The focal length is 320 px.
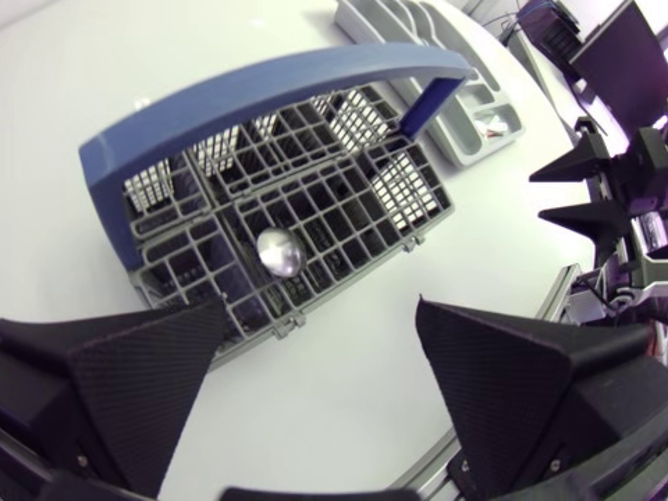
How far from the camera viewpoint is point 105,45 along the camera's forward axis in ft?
0.91

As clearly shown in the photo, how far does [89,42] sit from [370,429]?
0.60 m

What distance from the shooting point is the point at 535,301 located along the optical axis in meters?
0.43

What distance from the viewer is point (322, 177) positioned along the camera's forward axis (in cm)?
20.3

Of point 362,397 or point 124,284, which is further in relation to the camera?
point 362,397

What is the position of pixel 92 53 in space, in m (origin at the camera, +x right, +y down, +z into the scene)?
(-0.325, -0.259, 0.268)

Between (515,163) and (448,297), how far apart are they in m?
0.34

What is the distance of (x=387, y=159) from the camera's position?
224 millimetres

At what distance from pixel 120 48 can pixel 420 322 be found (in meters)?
0.47

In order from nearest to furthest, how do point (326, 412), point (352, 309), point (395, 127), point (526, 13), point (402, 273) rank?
1. point (395, 127)
2. point (326, 412)
3. point (352, 309)
4. point (402, 273)
5. point (526, 13)

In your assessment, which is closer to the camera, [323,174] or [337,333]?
[323,174]

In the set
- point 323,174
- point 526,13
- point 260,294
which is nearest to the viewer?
point 260,294

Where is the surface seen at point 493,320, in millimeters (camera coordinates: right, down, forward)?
(38, 17, 67)

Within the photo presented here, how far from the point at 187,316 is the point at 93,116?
334 mm

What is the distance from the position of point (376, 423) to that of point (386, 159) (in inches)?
9.88

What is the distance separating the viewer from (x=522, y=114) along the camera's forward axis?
0.60 metres

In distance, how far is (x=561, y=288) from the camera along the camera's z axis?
427 millimetres

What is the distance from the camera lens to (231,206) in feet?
0.57

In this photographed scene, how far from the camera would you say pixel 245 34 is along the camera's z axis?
0.37 meters

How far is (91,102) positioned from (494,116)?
0.66m

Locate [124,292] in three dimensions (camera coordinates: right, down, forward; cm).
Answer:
(-18.3, 4.1, 23.2)

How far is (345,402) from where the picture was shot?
280mm
